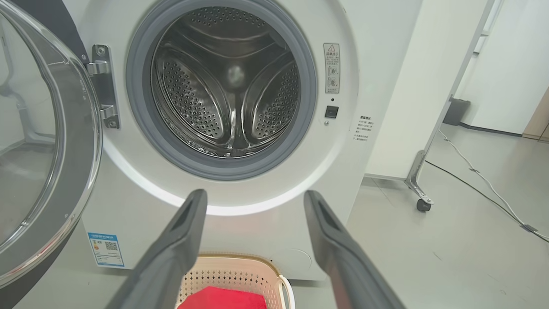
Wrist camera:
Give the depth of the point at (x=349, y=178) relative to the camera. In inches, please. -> 19.1
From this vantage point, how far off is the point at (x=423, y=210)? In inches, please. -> 43.6
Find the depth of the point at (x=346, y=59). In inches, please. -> 15.8
